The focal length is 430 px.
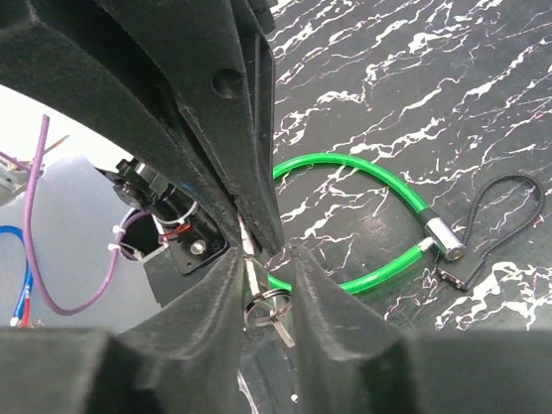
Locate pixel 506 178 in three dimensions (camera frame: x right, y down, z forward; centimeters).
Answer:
(24.2, -3.0, 45.0)

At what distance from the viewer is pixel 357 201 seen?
0.50m

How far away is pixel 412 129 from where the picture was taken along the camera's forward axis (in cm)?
52.3

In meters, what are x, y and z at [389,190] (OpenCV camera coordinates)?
(0.130, -0.019, 0.493)

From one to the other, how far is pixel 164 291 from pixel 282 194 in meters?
0.19

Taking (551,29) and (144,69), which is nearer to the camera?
(144,69)

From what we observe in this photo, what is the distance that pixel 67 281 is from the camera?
1.950ft

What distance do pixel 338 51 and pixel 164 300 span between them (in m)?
0.43

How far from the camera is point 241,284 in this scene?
0.409 ft

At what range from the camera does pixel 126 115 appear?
108mm

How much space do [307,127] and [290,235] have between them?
0.16 m

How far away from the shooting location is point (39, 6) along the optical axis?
0.08m

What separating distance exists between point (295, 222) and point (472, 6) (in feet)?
1.30

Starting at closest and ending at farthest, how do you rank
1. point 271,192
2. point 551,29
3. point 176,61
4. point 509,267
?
point 176,61, point 271,192, point 509,267, point 551,29

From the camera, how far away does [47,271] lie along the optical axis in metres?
0.62

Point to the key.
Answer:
[252, 277]

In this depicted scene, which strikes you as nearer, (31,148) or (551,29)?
(551,29)

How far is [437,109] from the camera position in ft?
1.72
